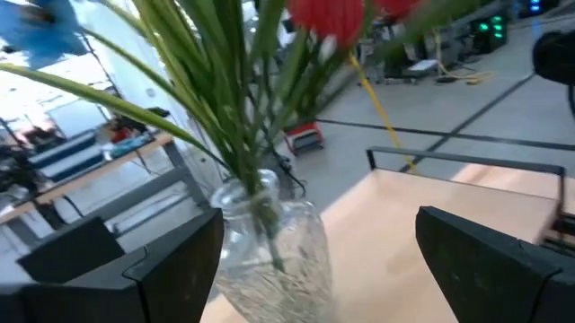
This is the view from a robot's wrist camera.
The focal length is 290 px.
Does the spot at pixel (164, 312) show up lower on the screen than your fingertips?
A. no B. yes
B
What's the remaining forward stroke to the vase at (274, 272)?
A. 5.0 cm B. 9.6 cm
A
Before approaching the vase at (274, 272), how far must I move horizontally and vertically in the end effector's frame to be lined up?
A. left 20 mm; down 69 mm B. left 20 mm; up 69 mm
A
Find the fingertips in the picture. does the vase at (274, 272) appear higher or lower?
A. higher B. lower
B
